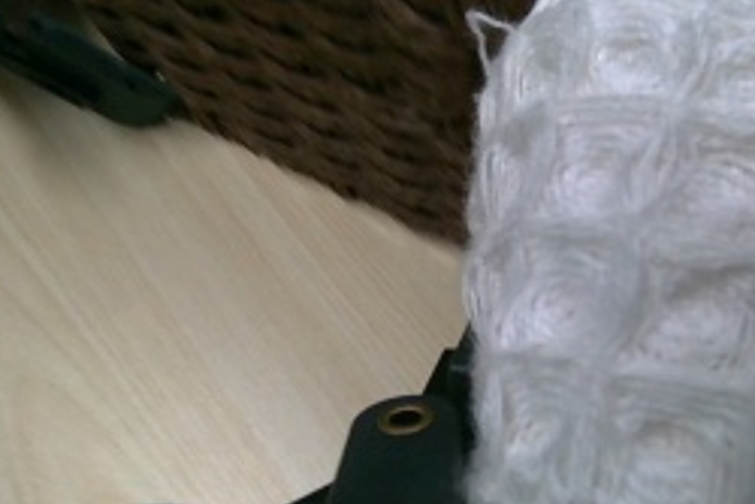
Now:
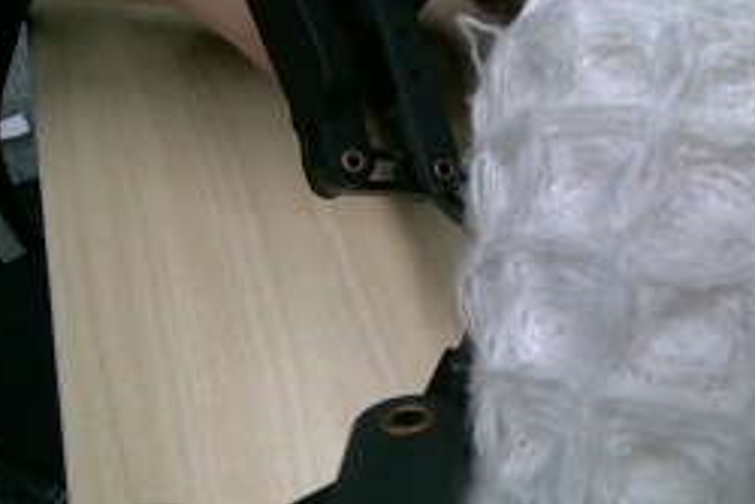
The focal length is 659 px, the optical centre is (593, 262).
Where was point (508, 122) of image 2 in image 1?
moved
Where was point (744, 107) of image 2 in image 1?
moved
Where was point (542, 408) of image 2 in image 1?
moved
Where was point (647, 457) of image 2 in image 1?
moved
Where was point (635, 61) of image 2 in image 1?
moved
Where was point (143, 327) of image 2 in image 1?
out of view
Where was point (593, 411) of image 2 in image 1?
moved
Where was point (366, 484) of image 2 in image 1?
on the gripper
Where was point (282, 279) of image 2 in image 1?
out of view
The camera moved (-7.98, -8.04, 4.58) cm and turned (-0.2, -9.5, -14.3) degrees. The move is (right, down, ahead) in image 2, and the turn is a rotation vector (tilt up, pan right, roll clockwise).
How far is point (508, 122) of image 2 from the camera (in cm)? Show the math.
Match in image 1: it moved, so can't triangulate
Estimated depth ≈ 7.3 cm
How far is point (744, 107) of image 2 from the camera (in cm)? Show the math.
Match in image 1: it moved, so can't triangulate
Estimated depth ≈ 6.7 cm
